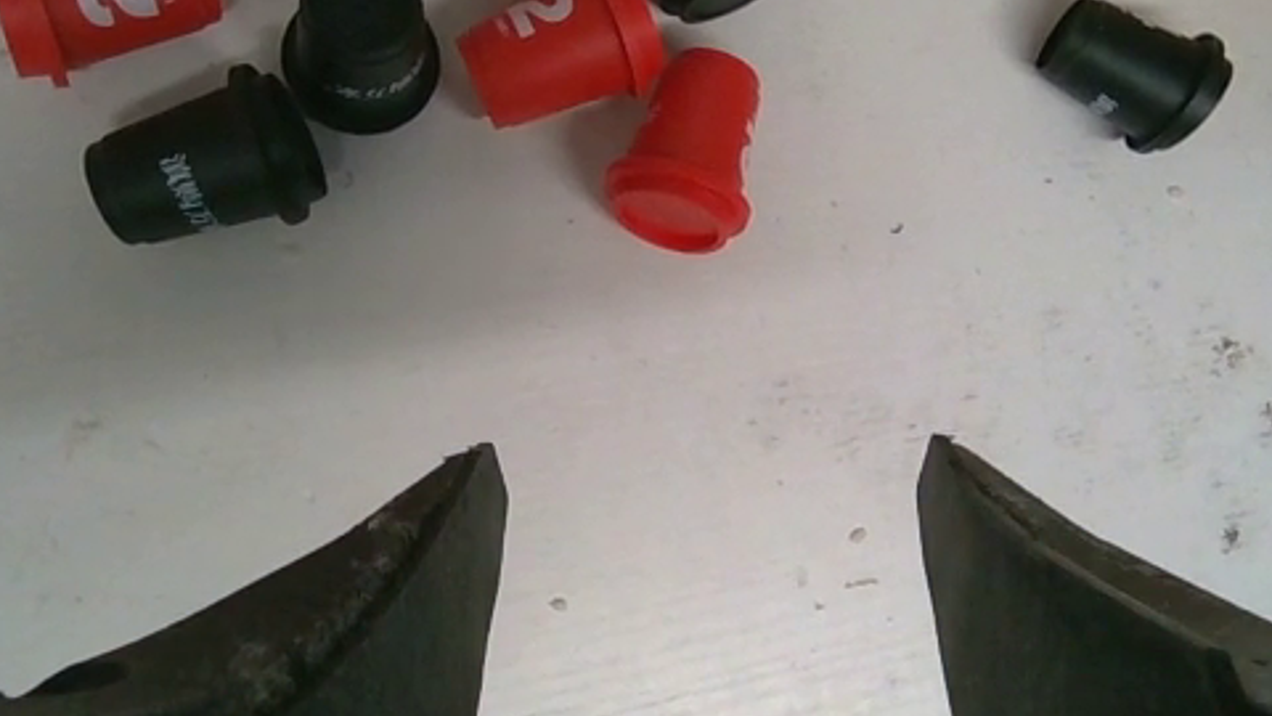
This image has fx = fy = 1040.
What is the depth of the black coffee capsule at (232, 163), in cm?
21.7
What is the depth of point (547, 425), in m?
0.26
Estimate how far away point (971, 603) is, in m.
0.12
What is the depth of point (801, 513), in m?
0.28
